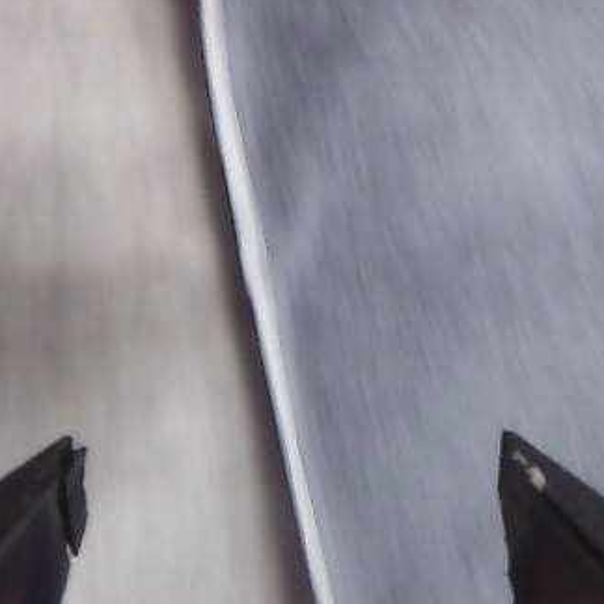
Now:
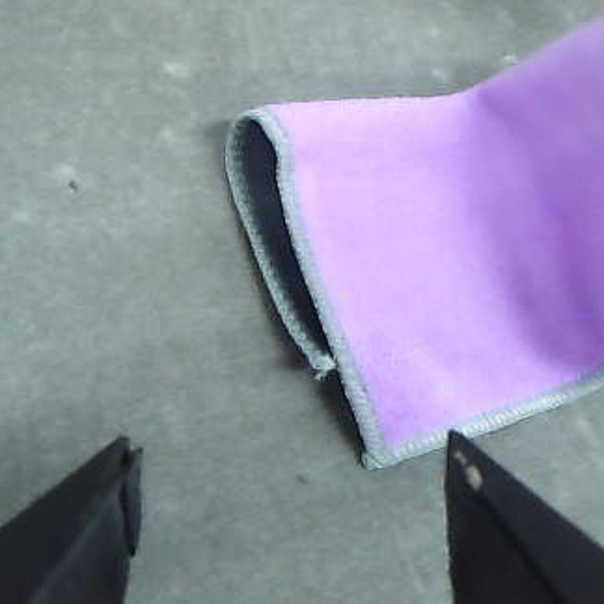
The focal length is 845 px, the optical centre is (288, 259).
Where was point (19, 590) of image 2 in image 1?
on the gripper
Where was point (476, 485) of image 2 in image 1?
on the gripper
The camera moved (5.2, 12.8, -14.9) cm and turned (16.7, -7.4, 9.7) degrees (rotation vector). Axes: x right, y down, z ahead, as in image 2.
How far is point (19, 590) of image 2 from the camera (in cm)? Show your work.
Match in image 1: it moves with the camera, so can't triangulate
Depth ≈ 8.4 cm
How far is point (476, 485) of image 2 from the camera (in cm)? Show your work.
Match in image 1: it moves with the camera, so can't triangulate
Depth ≈ 10.9 cm
